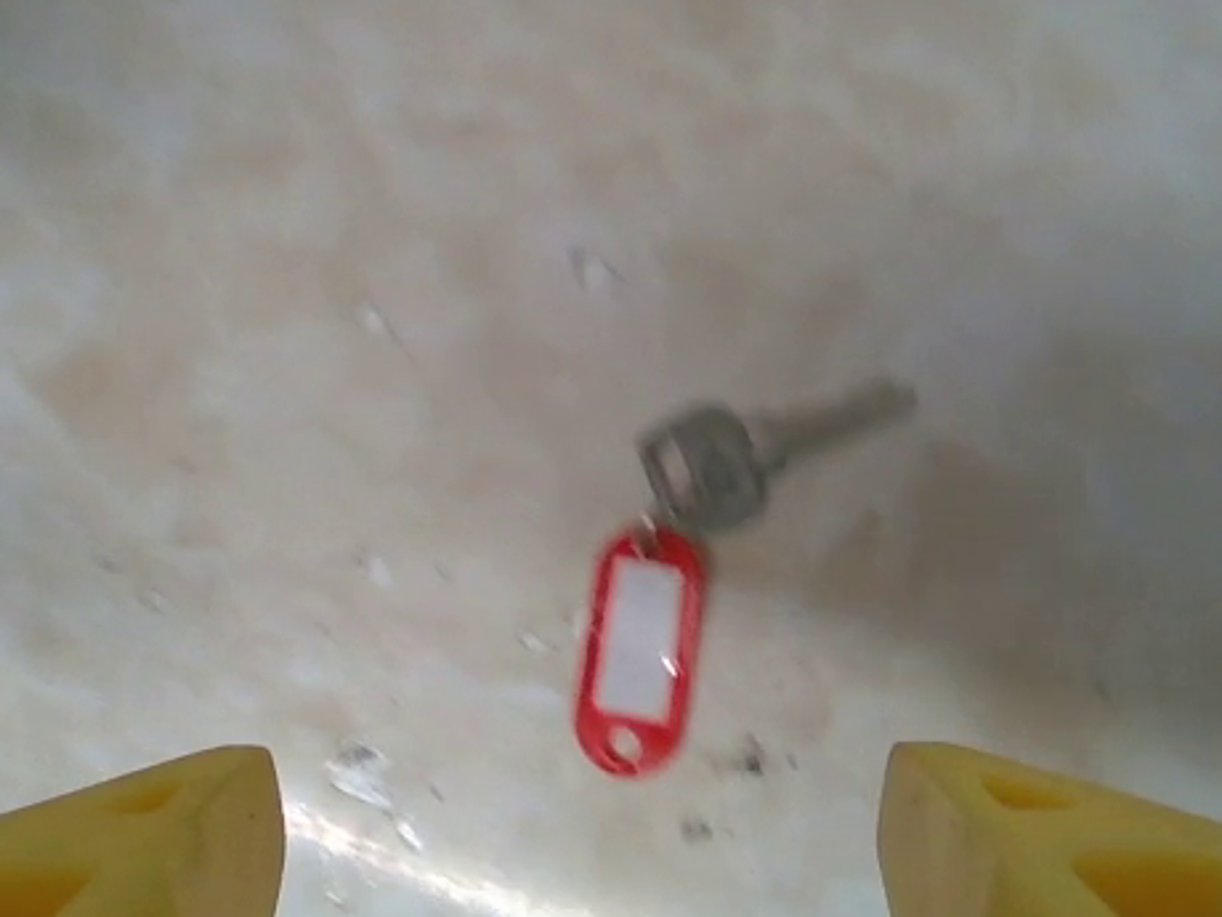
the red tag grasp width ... 0.02 m
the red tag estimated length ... 0.05 m
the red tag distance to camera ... 0.20 m
